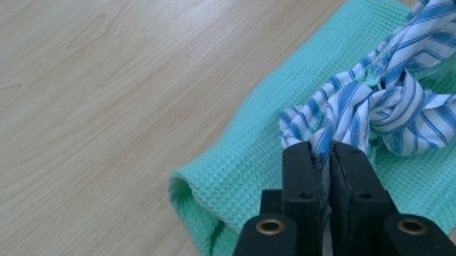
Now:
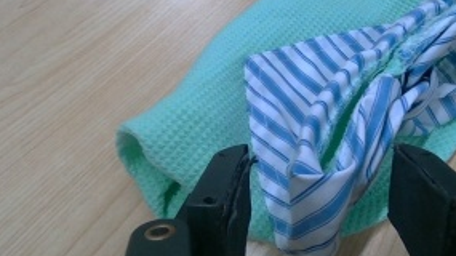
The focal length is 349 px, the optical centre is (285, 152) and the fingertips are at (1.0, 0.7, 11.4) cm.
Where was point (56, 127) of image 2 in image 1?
[106, 166]
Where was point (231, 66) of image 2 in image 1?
[267, 119]
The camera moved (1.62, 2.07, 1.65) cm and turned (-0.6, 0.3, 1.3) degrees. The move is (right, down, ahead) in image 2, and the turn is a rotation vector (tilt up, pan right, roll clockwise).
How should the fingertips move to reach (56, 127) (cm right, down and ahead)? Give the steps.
Match in image 1: (106, 166)
Lens distortion: small
Without the rotation = (106, 166) rotated by (0.6, -0.3, -1.3) degrees = (104, 166)
Shift in x = 104 - 56 = 48 px
Pixels from centre = 104 - 285 = -181 px
Depth = (focal length * move right - pixels from centre * move ahead) / shift = (349 * 1.62 - (-181) * 1.65) / 48 = (565.38 - (-298.65)) / 48 = 864.03 / 48 = 18.0 cm
Right of the camera = (x - centre x) * depth / focal length = (56 - 285) * 18.0 / 349 = -11.8 cm
Down from the camera = (y - centre y) * depth / focal length = (127 - 152) * 18.0 / 349 = -1.3 cm
Offset = (right, down, depth) - fingertips = (-11.8, -1.3, 18.0) - (1.0, 0.7, 11.4) = (-12.8, -2.0, 6.6) cm
If I closed now, would that point be between the fingertips? no
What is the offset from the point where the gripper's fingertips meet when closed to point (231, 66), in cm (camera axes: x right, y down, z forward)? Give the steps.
Match in image 1: (267, 119)
Lens distortion: small
Without the rotation = (267, 119) rotated by (0.6, -0.3, -1.3) degrees = (264, 116)
Shift in y = 116 - 66 = 50 px
Pixels from centre = 116 - 152 = -36 px
Depth = (focal length * move down - pixels from centre * move ahead) / shift = (349 * 2.07 - (-36) * 1.65) / 50 = (722.43 - (-59.4)) / 50 = 781.83 / 50 = 15.6 cm
Right of the camera = (x - centre x) * depth / focal length = (231 - 285) * 15.6 / 349 = -2.4 cm
Down from the camera = (y - centre y) * depth / focal length = (66 - 152) * 15.6 / 349 = -3.8 cm
Offset = (right, down, depth) - fingertips = (-2.4, -3.8, 15.6) - (1.0, 0.7, 11.4) = (-3.4, -4.5, 4.2) cm
If I closed now, would that point be between the fingertips? no
